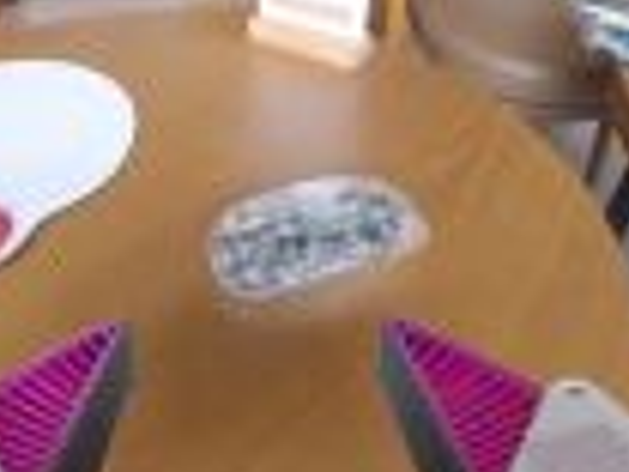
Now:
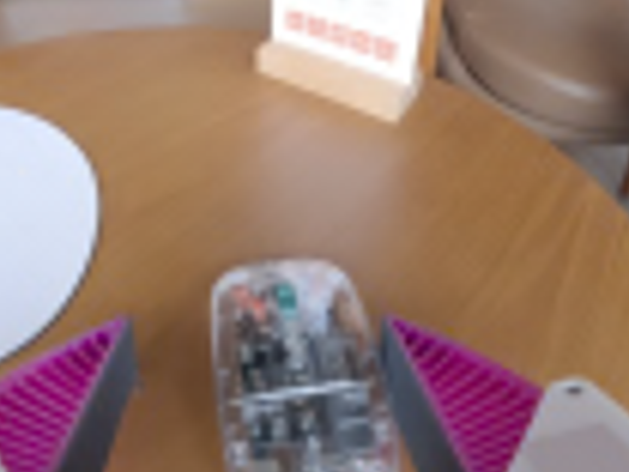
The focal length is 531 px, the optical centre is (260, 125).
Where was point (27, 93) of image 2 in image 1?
[70, 52]
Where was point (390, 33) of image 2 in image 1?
[346, 2]
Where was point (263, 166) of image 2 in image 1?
[253, 94]
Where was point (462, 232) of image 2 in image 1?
[398, 134]
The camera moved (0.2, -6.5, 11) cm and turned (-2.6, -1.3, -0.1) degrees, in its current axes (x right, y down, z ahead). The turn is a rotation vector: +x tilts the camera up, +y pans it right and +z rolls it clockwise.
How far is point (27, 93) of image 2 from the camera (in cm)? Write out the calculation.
Same point in image 1: (70, 52)
Lens distortion: too large to triangulate
Depth ≈ 35.0 cm
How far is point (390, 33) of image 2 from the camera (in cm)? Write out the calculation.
Same point in image 1: (346, 2)
Lens distortion: small
Corrected for the turn = (346, 2) rotated by (2.6, 1.3, 0.1) degrees = (360, -24)
Disparity in y = -24 − 33 = -57 px
Pixels from centre = -24 − 125 = -149 px
Depth = (focal length × move down − pixels from centre × move ahead) ÷ disparity = (531 × (-6.5) − (-149) × 11) ÷ (-57) = (-3451.5 − (-1639)) ÷ (-57) = -1812.5 ÷ (-57) = 31.8 cm
